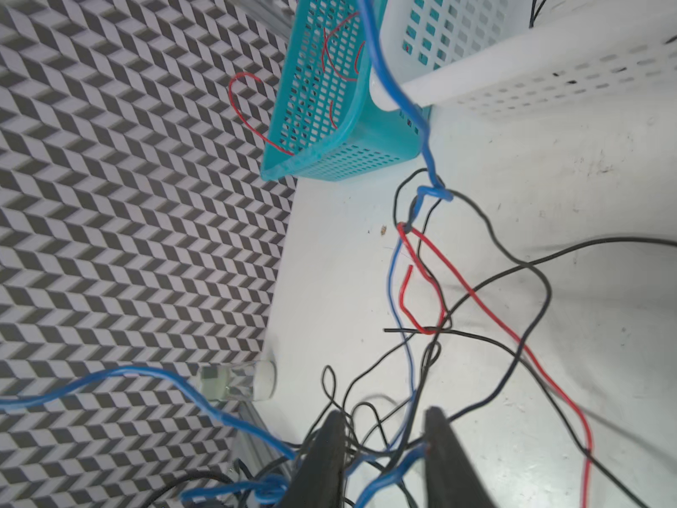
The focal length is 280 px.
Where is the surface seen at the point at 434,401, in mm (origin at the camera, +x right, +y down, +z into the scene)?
(85, 122, 237)

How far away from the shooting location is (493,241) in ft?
0.707

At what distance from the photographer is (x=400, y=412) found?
271mm

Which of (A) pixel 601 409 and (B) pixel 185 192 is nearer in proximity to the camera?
(A) pixel 601 409

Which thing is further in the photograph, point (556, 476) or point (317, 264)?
point (317, 264)

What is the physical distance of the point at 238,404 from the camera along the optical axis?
641 mm

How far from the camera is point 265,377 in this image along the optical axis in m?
0.515

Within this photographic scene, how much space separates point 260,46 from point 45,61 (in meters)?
0.346

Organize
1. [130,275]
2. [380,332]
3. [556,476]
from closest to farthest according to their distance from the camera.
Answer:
1. [556,476]
2. [380,332]
3. [130,275]

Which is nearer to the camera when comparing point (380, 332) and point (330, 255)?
point (380, 332)

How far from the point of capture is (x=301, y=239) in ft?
1.865

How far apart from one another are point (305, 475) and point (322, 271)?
1.314 ft

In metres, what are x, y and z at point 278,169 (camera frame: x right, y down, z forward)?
(-0.081, -0.110, 0.411)

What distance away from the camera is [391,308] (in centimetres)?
31.3

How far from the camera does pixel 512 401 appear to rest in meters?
0.180

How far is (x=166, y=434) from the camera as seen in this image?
1.921 feet

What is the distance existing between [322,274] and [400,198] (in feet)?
0.617

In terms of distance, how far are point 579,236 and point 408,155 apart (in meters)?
0.201

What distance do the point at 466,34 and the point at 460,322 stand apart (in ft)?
0.770

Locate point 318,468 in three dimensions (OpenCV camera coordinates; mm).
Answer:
(-5, 49, 68)

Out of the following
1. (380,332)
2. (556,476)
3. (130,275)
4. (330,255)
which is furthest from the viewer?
(130,275)

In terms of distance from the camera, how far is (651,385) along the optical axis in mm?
125

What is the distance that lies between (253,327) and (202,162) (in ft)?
1.123
